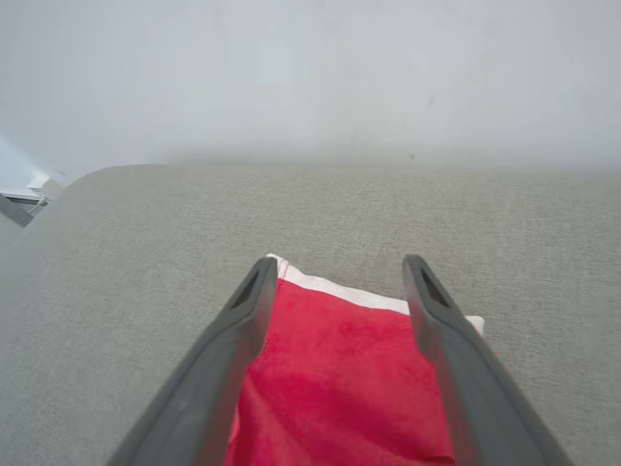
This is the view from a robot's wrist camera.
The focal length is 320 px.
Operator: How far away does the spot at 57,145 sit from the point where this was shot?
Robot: 83 cm
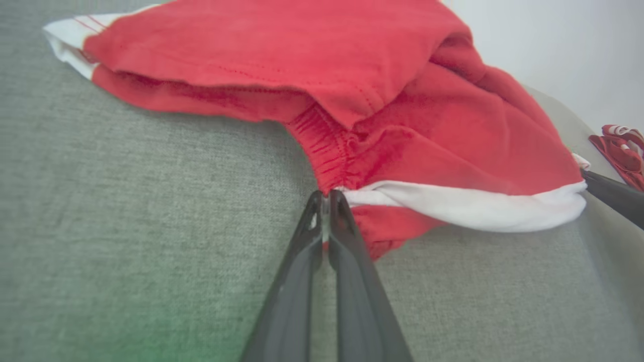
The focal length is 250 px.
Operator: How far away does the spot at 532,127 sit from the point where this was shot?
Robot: 14 cm
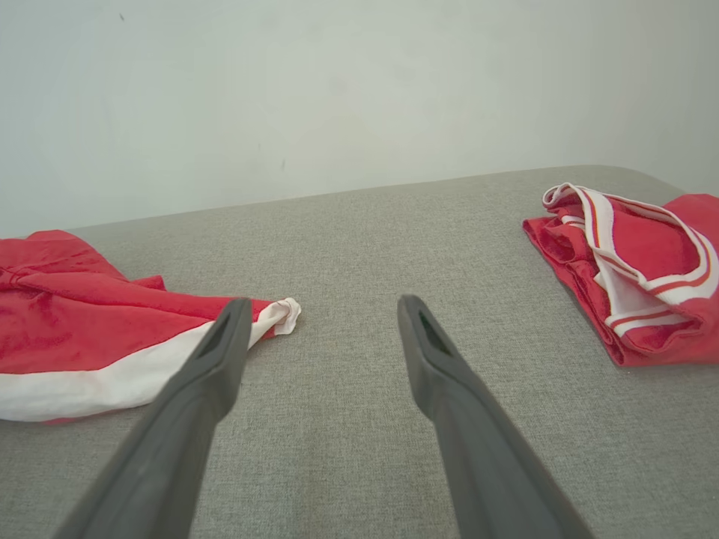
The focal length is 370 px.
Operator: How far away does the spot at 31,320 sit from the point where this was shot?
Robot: 22 cm
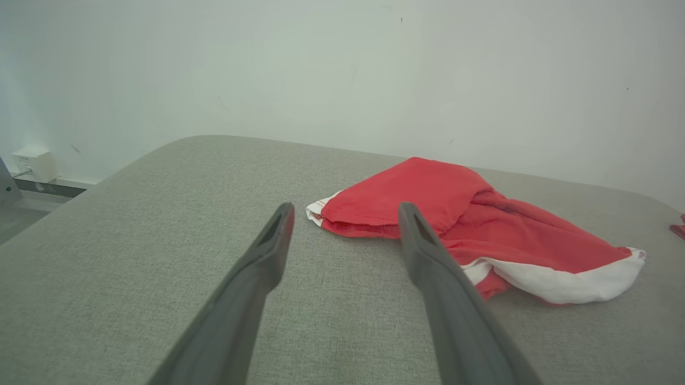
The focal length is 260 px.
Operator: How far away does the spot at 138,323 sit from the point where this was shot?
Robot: 19 cm
